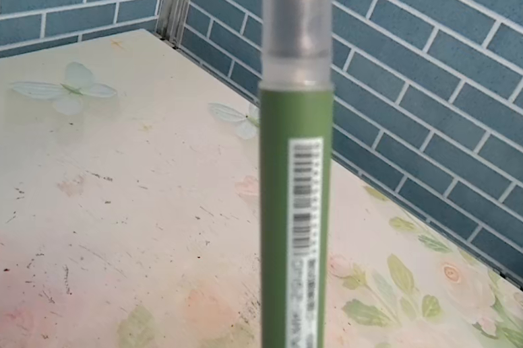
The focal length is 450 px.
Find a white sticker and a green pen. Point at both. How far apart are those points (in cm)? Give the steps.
White sticker: pixel (302, 148), depth: about 7.0 cm
Green pen: pixel (302, 108), depth: about 6.8 cm
Difference across the image: about 0.6 cm
Depth difference = 7.0 - 6.8 = 0.2 cm
Total distance = sqrt(difference across the image^2 + depth difference^2) = sqrt(0.6^2 + 0.2^2) = 0.6 cm
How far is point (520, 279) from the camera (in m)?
0.661
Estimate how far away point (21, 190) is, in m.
0.429
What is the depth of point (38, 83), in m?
0.552
